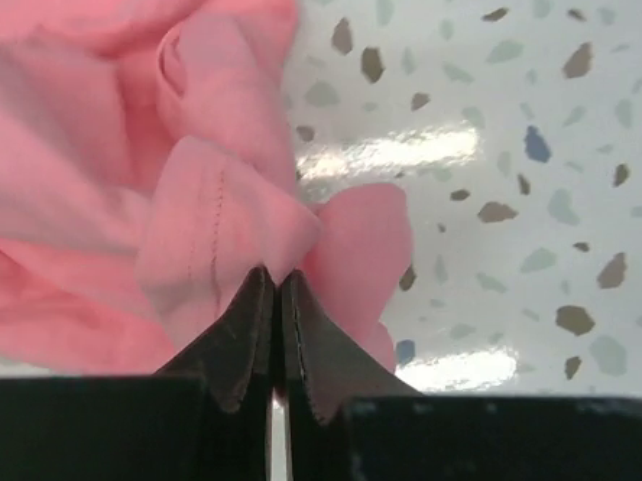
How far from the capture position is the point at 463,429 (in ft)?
0.109

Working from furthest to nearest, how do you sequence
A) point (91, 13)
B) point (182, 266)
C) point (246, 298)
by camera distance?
point (91, 13) → point (182, 266) → point (246, 298)

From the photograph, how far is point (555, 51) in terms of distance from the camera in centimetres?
32.4

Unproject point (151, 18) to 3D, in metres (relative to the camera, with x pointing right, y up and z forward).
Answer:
(-0.094, 0.123, 0.302)

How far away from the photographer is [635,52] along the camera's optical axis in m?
0.325

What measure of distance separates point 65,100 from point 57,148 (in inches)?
2.07

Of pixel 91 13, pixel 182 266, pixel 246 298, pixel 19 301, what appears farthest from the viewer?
pixel 91 13

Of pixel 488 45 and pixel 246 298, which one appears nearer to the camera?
pixel 246 298

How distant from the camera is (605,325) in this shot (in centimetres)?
32.8

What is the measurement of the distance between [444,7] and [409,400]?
328 millimetres

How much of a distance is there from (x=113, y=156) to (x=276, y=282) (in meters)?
0.174

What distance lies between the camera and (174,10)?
0.997ft

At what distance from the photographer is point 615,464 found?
0.107 ft

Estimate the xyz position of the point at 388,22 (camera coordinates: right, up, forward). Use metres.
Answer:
(0.038, 0.125, 0.322)

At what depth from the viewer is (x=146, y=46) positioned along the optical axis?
1.018 ft

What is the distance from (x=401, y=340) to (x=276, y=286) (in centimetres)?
20.6

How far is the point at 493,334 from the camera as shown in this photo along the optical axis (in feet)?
1.072

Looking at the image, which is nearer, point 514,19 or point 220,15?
point 220,15

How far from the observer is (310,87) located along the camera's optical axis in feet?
1.058

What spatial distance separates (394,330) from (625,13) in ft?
0.727

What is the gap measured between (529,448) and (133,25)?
0.320 m

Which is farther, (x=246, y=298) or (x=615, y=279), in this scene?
(x=615, y=279)

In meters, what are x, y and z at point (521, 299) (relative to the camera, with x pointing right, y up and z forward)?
(0.111, -0.033, 0.327)
